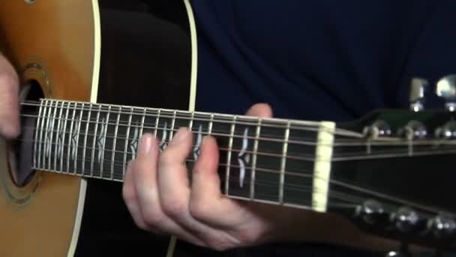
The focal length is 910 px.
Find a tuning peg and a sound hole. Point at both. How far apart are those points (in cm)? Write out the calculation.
Tuning peg: pixel (418, 93), depth ~ 56.5 cm
Sound hole: pixel (25, 137), depth ~ 86.0 cm
Gap across the image ~ 31.3 cm
Depth gap = 86.0 - 56.5 = 29.5 cm
Straight-line distance = sqrt(gap across the image**2 + depth gap**2) = sqrt(31.3**2 + 29.5**2) = 43.0 cm
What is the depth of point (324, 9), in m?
0.765
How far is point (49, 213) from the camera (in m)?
0.818
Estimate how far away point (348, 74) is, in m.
0.764
